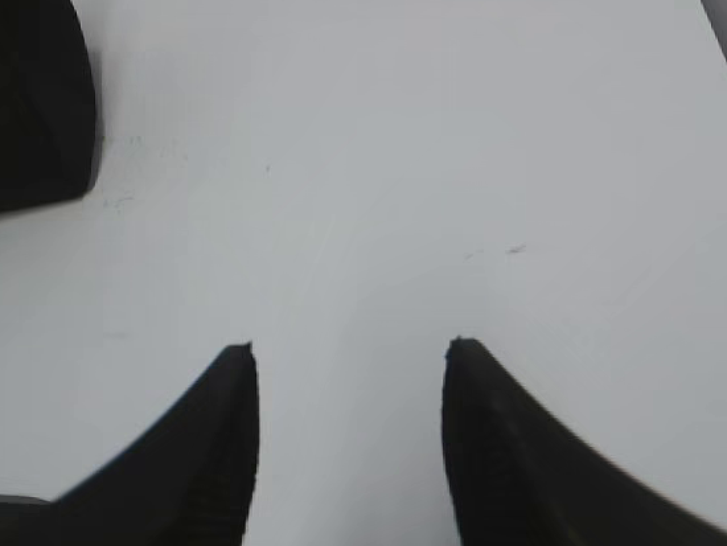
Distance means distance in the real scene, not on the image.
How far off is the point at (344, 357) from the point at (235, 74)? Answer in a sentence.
In the real scene, the point at (235, 74) and the point at (344, 357) are separated by 23.3 cm, point to point.
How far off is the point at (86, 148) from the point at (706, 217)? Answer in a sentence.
In the real scene, the point at (706, 217) and the point at (86, 148) are separated by 38.9 cm, point to point.
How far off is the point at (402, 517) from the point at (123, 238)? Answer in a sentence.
In the real scene, the point at (123, 238) and the point at (402, 517) are separated by 22.9 cm, point to point.
